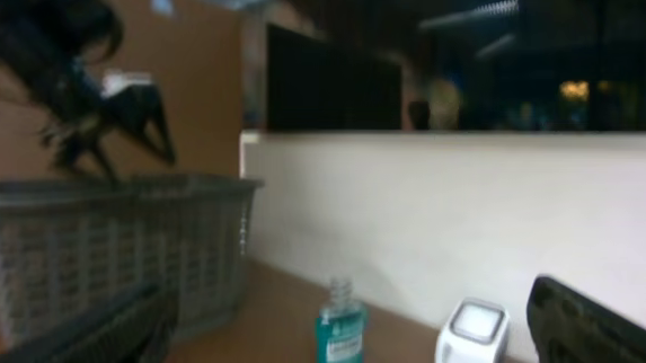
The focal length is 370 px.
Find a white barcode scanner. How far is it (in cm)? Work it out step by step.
Pixel: (474, 334)
Endpoints: (441, 328), (506, 336)
Apparent size = √((506 − 441)² + (336 − 328)²) = 65 px
Physical size ≈ 9.9 cm
Distance from the camera = focal length × physical size / apparent size = 370 × 9.9 / 65 = 56.4 cm
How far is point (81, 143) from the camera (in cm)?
44.0
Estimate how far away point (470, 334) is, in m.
0.58
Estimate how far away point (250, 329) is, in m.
0.69
